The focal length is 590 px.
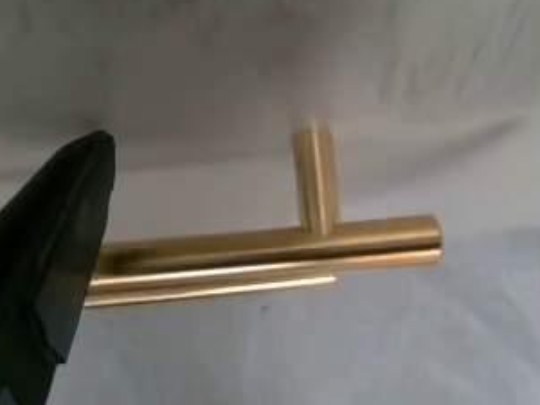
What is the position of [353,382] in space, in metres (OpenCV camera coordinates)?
(0.075, 0.159, 0.527)

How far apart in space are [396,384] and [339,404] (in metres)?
0.054

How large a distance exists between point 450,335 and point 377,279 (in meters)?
0.083

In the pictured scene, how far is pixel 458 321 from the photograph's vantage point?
21.08 inches

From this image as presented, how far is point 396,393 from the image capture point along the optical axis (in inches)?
20.69

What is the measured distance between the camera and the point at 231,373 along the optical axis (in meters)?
0.527

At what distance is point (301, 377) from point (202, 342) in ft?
0.303

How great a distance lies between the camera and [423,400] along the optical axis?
0.525m

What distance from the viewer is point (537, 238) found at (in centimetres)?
55.0

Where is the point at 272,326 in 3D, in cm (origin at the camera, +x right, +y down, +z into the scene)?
(0.4, 11.1, 53.3)

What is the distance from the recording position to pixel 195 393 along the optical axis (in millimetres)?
524

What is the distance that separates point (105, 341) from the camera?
0.530 m

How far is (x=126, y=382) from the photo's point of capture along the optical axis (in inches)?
20.67

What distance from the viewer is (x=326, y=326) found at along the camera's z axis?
21.01 inches

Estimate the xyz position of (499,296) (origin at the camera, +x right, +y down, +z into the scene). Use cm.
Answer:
(21.3, 8.7, 53.9)
